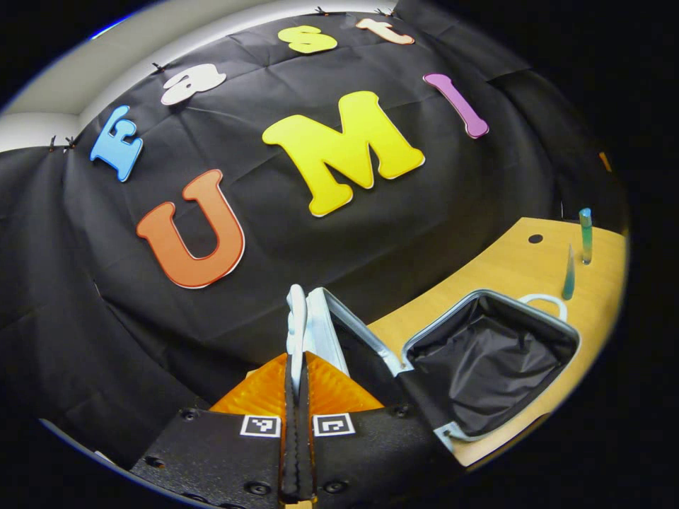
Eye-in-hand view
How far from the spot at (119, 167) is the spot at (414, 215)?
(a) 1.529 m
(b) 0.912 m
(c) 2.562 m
(b) 0.912 m
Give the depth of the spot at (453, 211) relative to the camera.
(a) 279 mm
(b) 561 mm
(b) 561 mm
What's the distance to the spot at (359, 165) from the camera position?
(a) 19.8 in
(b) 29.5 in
(a) 19.8 in
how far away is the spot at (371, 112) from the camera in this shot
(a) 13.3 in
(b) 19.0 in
(b) 19.0 in
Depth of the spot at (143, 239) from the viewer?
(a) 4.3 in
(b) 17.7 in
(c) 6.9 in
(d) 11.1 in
(b) 17.7 in
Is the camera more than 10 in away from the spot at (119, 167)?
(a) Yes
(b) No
(a) Yes
